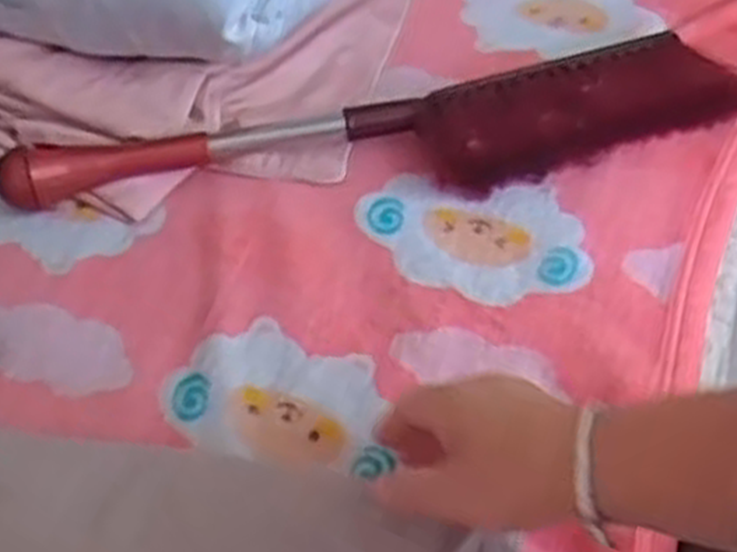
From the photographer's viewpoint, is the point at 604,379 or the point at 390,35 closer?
the point at 604,379

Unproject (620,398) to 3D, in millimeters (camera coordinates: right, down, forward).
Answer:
(141, 69, 609)

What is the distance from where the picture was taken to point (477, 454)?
476 millimetres

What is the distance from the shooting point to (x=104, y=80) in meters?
0.731

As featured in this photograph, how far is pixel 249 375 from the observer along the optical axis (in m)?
0.630

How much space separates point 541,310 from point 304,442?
0.162 m

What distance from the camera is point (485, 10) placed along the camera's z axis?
2.694 ft

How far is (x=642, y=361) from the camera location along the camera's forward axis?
620mm

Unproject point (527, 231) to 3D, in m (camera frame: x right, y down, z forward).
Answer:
(0.101, -0.028, 0.685)

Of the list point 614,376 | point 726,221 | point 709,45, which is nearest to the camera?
point 614,376

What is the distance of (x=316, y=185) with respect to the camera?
2.383 feet

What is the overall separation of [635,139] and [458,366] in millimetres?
213

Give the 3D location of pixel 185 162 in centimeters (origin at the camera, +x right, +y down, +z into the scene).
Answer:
(-12.1, -7.5, 72.1)

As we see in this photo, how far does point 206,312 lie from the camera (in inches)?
26.25

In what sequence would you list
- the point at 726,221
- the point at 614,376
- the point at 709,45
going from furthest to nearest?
the point at 709,45
the point at 726,221
the point at 614,376

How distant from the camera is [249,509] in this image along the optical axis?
0.533 metres

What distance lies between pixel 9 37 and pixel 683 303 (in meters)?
0.479

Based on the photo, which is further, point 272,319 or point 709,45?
point 709,45

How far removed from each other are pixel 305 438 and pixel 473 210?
0.191 metres

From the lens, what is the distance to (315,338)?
2.120ft

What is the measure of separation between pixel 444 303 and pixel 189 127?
21.6 centimetres

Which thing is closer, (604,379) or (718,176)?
(604,379)

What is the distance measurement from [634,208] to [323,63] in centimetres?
25.7
